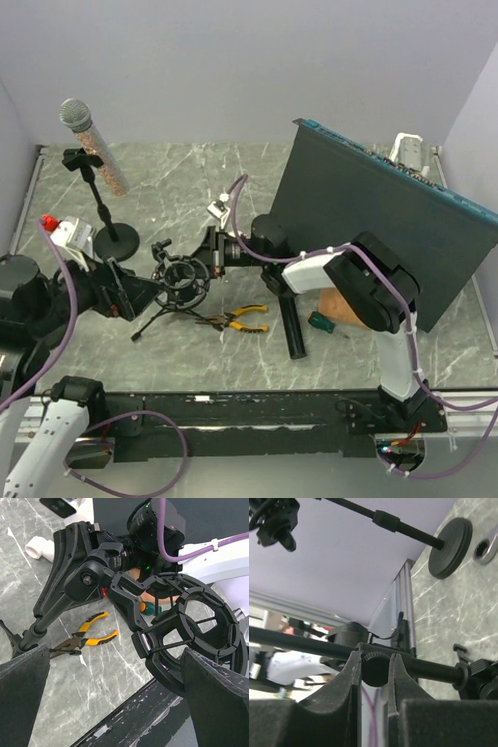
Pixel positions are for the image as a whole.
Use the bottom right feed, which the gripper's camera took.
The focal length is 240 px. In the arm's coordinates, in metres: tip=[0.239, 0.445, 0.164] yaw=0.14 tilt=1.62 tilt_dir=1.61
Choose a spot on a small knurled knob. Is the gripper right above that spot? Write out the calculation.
Small knurled knob: pixel (375, 667)
Going straight down, the gripper lands at: (486, 693)
Gap right in the image ~ 0.001 m
Gap up in the image ~ -0.009 m, after correcting for the viewing angle (in raw pixels, the point is above the landing spot)
Image right, in the arm's axes = (cos(yaw), sin(yaw)) = (cos(0.14), sin(0.14)) = (0.990, 0.140)
Image up, in the arm's axes = (-sin(yaw), cos(yaw)) = (-0.140, 0.990)
Move = gap right * image right + gap up * image up = 0.001 * (0.990, 0.140) + (-0.009) * (-0.140, 0.990) = (0.002, -0.009) m
Target = tip + move = (0.239, 0.445) + (0.002, -0.009) = (0.241, 0.436) m
Length of the move = sqrt(0.002**2 + (-0.009)**2) = 0.009 m
Lined up (within 0.02 m)? 0.009 < 0.02, so yes
